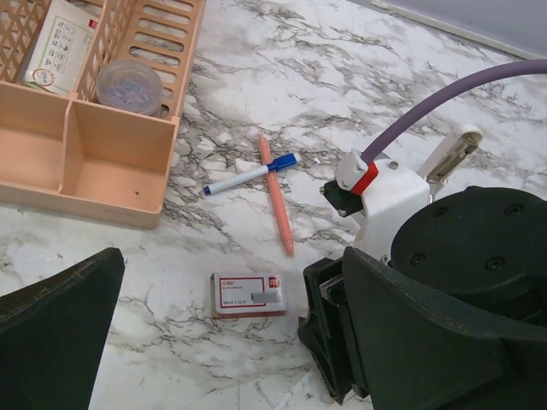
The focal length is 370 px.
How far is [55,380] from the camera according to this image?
3.64 inches

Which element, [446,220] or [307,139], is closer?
[446,220]

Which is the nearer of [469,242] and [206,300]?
[469,242]

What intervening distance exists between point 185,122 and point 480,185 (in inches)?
15.72

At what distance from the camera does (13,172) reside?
0.984ft

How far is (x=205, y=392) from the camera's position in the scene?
30.7 cm

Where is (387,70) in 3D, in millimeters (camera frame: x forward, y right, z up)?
(547, 164, 195)

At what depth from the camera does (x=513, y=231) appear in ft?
0.43

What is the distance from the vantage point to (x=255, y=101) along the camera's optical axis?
1.463 feet

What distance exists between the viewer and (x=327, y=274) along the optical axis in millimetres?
240

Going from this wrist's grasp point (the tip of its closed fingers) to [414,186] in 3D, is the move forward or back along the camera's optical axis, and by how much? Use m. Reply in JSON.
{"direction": "forward", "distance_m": 0.075}

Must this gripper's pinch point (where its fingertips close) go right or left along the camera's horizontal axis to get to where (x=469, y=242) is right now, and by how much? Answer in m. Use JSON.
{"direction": "right", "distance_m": 0.089}

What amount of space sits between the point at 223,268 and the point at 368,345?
24.8cm

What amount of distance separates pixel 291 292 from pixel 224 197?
0.12 metres

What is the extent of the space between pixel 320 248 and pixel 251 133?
15.1 centimetres

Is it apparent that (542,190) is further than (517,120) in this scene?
No

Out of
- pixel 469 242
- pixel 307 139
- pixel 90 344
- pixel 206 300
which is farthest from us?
pixel 307 139

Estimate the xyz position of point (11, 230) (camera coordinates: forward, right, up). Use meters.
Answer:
(0.304, -0.227, -0.022)

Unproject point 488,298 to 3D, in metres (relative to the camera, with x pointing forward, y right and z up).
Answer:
(0.122, 0.069, -0.030)

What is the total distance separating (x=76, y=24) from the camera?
347 millimetres

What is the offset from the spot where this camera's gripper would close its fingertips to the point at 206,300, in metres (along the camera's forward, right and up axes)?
(0.189, -0.045, -0.067)

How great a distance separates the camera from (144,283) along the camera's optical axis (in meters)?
0.33

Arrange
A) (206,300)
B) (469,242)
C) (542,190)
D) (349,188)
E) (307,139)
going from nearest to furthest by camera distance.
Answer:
(469,242)
(349,188)
(206,300)
(307,139)
(542,190)

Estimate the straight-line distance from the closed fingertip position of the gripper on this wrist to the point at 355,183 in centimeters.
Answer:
10.5

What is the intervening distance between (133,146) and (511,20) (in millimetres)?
679

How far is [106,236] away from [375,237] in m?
0.24

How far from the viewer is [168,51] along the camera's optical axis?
1.404ft
